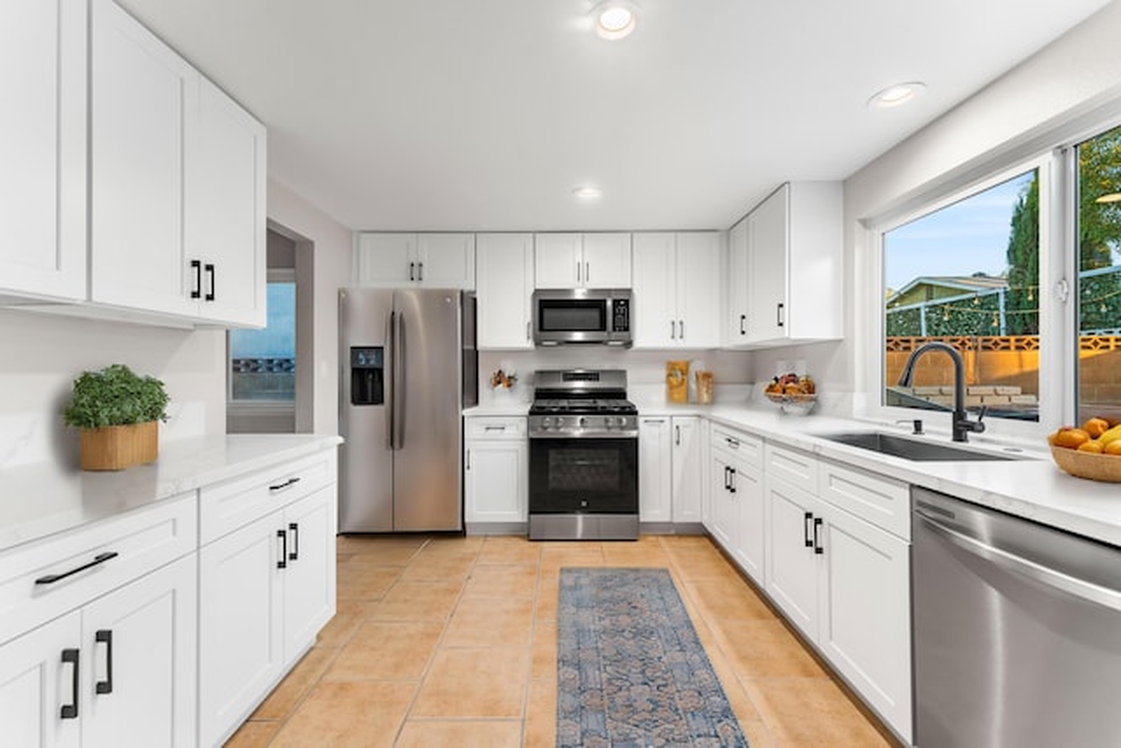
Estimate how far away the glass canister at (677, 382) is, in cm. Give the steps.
Edges: (678, 359), (676, 404)
Physical span ≈ 37.3 cm
Span in pixels = √((678 - 676)² + (404 - 359)²) = 45 px
Focal length ≈ 520 px
Depth = focal length × physical span / span in pixels = 520 × 37.3 / 45 = 431.0 cm
